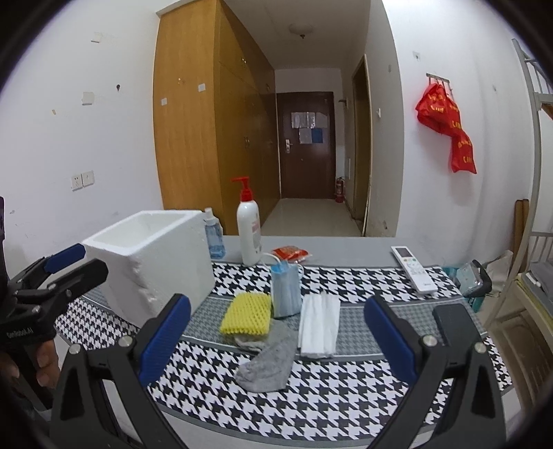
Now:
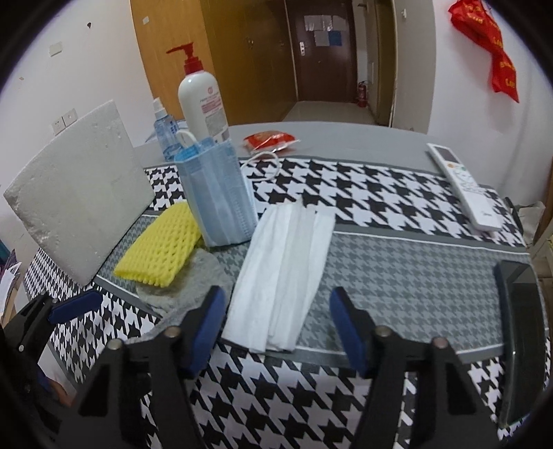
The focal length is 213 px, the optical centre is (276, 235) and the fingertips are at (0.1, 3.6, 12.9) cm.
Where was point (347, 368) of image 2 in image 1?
[359, 360]
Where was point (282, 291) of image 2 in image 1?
[325, 333]
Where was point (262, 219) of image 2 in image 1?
[304, 303]
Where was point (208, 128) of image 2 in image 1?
[253, 242]
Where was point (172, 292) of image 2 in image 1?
[261, 339]
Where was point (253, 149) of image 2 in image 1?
[283, 260]
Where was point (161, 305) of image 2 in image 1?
[258, 346]
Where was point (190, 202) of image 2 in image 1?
[275, 293]
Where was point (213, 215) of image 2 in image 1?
[284, 300]
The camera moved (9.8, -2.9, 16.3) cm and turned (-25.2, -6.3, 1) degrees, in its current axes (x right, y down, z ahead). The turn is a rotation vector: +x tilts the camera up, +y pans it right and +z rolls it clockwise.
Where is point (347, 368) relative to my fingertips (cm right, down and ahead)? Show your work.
In image 1: (359, 360)
Lens distortion: too large to triangulate
Depth ~ 11.1 cm
Right of the camera ~ 4.5 cm
Down from the camera ~ 8.5 cm
Offset = (right, down, depth) - fingertips = (4.5, 8.5, 11.1) - (0.1, 3.6, 12.9) = (4.4, 4.9, -1.8) cm
Between the fingers? no
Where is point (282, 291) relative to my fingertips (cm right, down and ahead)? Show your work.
In image 1: (325, 333)
Lens distortion: too large to triangulate
Depth ~ 13.0 cm
Right of the camera = (x - centre x) * depth / focal length = (282 - 276) * 13.0 / 213 = 0.4 cm
Down from the camera = (y - centre y) * depth / focal length = (291 - 235) * 13.0 / 213 = 3.4 cm
Offset = (right, down, depth) - fingertips = (0.4, 3.4, 13.0) - (0.1, 3.6, 12.9) = (0.3, -0.2, 0.1) cm
Between the fingers? yes
